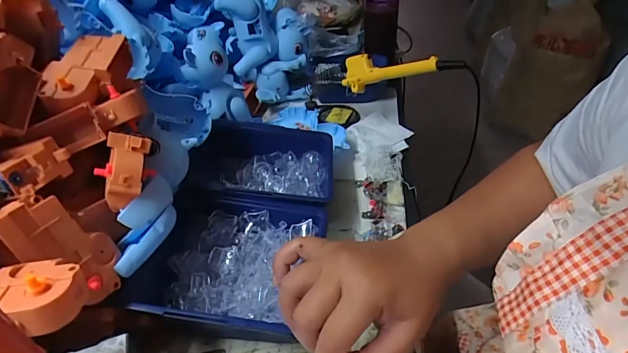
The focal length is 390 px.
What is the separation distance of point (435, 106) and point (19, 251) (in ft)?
5.037

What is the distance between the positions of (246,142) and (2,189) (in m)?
0.291

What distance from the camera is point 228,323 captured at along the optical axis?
0.311 metres

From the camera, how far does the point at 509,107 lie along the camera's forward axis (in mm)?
1716

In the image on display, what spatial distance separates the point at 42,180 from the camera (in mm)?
290

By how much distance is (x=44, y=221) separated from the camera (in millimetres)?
270

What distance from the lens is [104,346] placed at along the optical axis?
0.930ft

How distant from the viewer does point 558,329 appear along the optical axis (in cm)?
19.6

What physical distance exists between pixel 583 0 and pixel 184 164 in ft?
5.624

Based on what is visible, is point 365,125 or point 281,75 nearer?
point 365,125

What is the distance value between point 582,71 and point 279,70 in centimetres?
130.0

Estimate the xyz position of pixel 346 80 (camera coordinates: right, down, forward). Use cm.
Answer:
(4.8, -13.9, 56.6)

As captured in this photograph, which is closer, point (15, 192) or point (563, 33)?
point (15, 192)

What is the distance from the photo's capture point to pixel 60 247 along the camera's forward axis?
0.904 ft

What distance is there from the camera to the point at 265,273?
37.7cm

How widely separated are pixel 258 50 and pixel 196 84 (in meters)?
0.178

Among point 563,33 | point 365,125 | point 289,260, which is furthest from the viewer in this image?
point 563,33

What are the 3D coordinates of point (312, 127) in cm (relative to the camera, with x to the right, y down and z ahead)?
(-0.2, -7.7, 60.8)

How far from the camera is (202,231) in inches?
16.13

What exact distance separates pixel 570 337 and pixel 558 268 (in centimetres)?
3.6

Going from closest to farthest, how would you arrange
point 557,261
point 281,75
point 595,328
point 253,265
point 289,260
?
point 595,328 < point 557,261 < point 289,260 < point 253,265 < point 281,75

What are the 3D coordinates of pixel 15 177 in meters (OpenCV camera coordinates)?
(-0.215, 0.001, 0.280)

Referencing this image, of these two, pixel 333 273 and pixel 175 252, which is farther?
pixel 175 252
